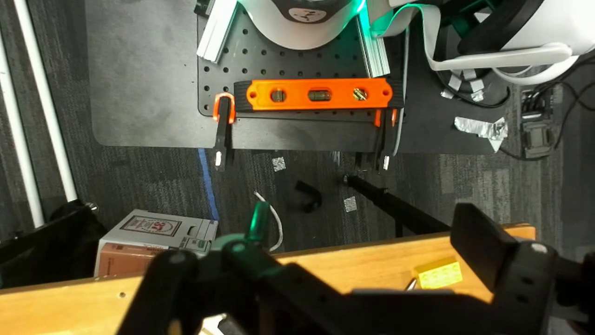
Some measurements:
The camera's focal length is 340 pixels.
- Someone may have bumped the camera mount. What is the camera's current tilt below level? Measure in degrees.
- Approximately 82 deg.
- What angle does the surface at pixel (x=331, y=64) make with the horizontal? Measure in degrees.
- Approximately 0 deg.
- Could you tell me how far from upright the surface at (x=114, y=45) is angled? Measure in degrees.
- Approximately 90 deg.
